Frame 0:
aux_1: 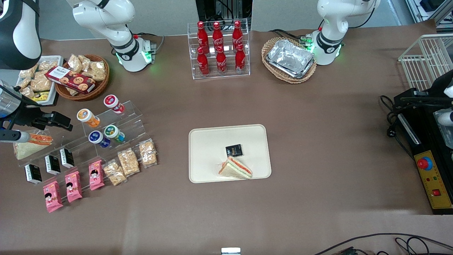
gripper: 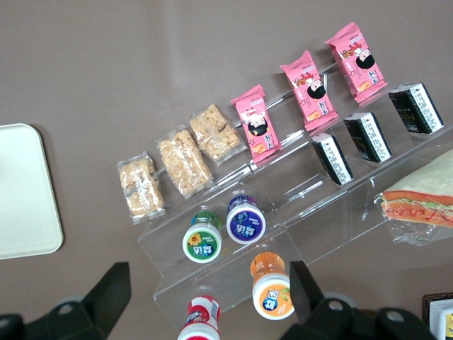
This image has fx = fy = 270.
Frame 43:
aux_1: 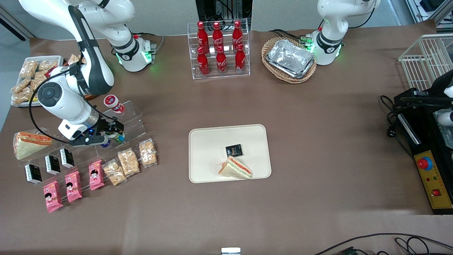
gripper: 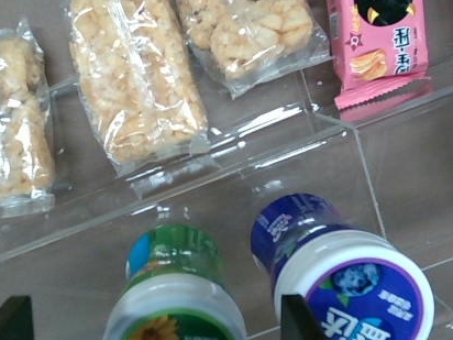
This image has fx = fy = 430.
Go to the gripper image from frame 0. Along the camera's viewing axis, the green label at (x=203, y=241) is thirty-eight centimetres out.
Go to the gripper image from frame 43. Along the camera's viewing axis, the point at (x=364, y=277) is fifteen centimetres out.
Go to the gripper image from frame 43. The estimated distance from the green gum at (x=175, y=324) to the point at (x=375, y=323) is seven centimetres.
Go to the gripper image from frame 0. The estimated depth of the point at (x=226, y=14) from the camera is fifty centimetres.
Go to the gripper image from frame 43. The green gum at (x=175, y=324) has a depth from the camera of fifteen centimetres.
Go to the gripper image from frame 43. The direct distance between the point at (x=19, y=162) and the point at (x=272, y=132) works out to seventeen centimetres.
